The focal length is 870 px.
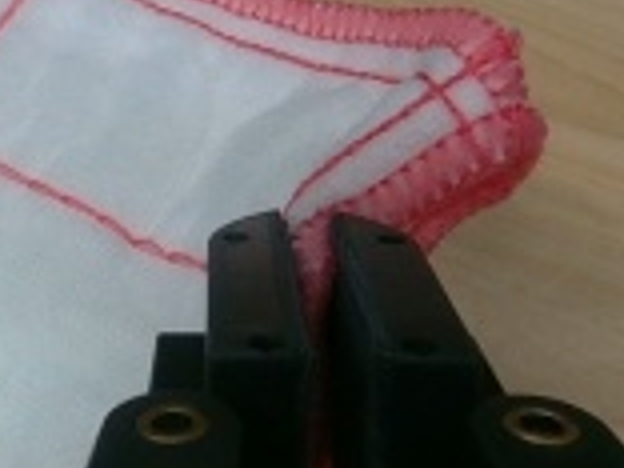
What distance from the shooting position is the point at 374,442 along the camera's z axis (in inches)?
3.00

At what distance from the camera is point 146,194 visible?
11.7cm

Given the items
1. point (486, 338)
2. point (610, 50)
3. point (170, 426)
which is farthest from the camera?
point (610, 50)

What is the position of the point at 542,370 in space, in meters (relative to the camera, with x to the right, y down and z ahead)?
(0.038, 0.023, 0.151)

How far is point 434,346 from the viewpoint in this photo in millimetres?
77

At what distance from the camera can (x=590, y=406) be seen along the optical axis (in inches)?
5.81

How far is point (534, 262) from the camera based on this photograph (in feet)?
0.53

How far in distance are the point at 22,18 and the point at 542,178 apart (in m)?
0.10

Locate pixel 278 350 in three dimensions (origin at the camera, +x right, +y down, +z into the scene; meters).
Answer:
(-0.003, 0.010, 0.075)

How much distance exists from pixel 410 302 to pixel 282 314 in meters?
0.01

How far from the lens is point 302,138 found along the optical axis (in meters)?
0.11

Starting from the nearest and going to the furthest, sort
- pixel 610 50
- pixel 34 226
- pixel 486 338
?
pixel 34 226 → pixel 486 338 → pixel 610 50

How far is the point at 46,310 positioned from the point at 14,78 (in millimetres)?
38

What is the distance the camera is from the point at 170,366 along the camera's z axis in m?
0.08

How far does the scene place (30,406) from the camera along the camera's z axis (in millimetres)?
106

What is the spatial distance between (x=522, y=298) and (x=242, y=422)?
0.09 m

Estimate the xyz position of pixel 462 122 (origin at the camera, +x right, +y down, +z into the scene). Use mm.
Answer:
(17, -13, 103)

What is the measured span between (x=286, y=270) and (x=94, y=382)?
0.03 meters

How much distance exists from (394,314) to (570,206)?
9.6 centimetres

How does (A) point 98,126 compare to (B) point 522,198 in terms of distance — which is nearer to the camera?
(A) point 98,126

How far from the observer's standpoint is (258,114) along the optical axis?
11.8 centimetres

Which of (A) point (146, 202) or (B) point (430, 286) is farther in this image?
(A) point (146, 202)
